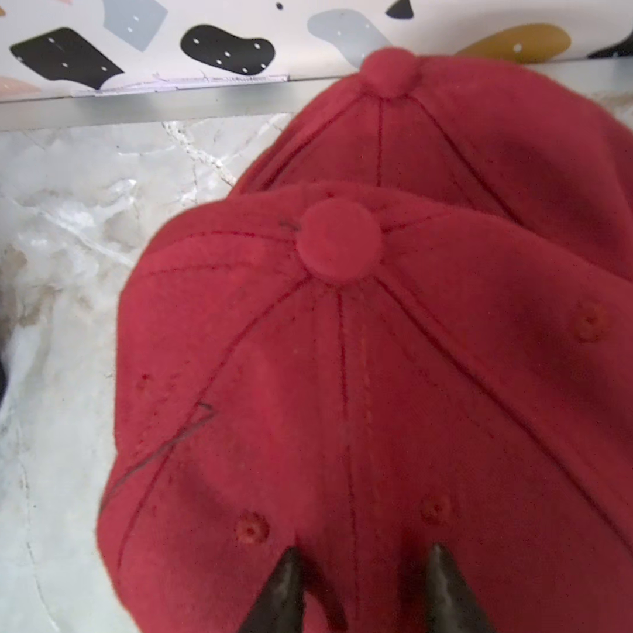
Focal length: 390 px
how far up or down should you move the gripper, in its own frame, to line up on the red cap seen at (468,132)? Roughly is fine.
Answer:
up: 9 cm
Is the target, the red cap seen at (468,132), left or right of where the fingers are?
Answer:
right
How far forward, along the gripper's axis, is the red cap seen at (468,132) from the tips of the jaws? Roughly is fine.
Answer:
about 5 cm
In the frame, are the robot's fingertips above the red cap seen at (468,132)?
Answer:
no
